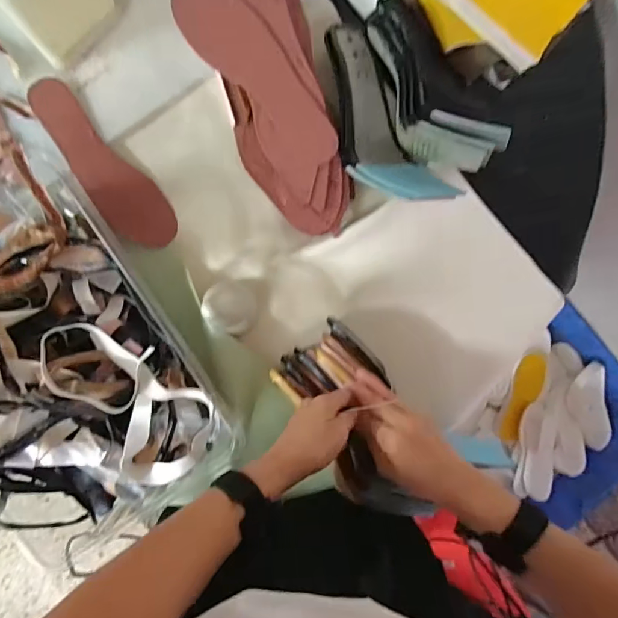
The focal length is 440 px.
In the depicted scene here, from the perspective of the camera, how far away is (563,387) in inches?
45.64

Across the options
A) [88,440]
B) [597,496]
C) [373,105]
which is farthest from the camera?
[597,496]

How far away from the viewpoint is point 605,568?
341 mm

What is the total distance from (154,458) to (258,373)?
153 mm

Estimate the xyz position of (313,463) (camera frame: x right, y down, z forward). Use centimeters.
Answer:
(0.3, 14.1, 38.8)

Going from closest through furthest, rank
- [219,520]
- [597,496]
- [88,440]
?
1. [219,520]
2. [88,440]
3. [597,496]

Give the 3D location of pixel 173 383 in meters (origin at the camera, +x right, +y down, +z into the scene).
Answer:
(-0.157, 0.086, 0.485)

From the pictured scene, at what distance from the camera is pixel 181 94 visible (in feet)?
1.749

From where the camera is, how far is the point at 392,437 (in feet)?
1.346

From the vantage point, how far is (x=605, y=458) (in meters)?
1.157

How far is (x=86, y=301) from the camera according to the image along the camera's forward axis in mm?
475

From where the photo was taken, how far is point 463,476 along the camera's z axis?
1.302 ft

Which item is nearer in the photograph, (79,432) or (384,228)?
(79,432)

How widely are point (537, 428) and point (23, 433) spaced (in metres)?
1.157

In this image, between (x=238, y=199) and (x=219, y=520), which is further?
(x=238, y=199)

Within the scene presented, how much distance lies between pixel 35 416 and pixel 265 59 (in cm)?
45.9

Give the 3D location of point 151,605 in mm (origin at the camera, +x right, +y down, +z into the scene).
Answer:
(-105, 198, 272)

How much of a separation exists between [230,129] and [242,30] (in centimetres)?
10.1

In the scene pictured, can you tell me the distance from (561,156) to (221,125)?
41.1cm

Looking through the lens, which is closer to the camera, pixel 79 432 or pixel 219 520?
pixel 219 520

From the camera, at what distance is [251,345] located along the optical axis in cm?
52.4

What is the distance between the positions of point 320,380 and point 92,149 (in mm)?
390

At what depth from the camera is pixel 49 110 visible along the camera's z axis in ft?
1.678
